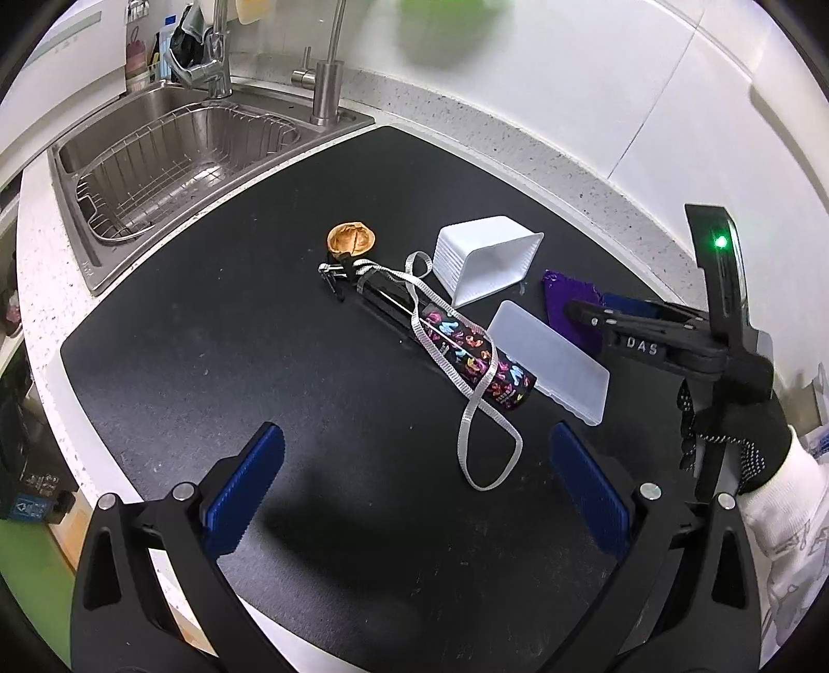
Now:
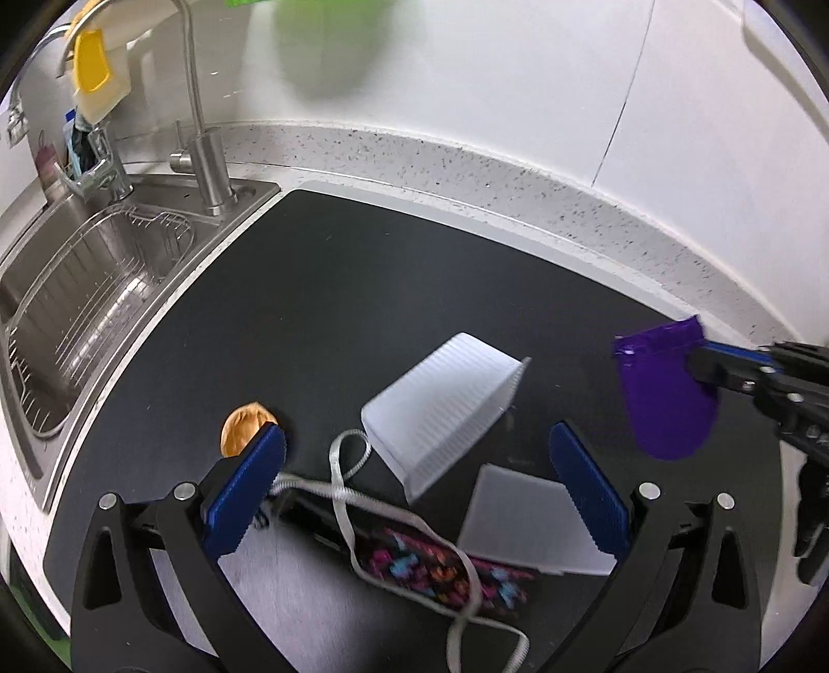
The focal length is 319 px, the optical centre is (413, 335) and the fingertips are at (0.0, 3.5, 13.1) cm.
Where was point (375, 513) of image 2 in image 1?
[433, 299]
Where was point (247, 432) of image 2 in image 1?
[347, 240]
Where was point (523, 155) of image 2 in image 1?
[561, 144]
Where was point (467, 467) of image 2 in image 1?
[492, 303]
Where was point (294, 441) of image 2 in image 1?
[377, 253]
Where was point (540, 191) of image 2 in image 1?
[568, 172]
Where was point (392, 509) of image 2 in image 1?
[443, 301]
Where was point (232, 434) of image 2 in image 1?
[338, 234]
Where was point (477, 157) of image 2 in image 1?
[528, 137]
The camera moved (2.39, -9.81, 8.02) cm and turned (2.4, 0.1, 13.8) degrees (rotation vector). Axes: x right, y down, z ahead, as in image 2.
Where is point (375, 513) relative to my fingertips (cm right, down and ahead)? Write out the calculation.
In image 1: (433, 299)
Lens distortion: too large to triangulate
Estimated depth ≈ 13.2 cm
Right of the camera ≈ -1.8 cm
Down from the camera ≈ 8.4 cm
Offset = (right, down, depth) − fingertips = (-1.8, 8.4, 13.2) − (0.0, 3.5, 13.1) = (-1.8, 4.9, 0.1) cm
If I closed now, would that point be between the fingertips? no
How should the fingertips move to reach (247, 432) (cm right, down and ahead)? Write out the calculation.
In image 1: (347, 240)
Lens distortion: too large to triangulate
Estimated depth ≈ 14.3 cm
Right of the camera ≈ -8.5 cm
Down from the camera ≈ 5.0 cm
Offset = (right, down, depth) − fingertips = (-8.5, 5.0, 14.3) − (0.0, 3.5, 13.1) = (-8.5, 1.5, 1.2) cm
If I closed now, would that point be between the fingertips? no
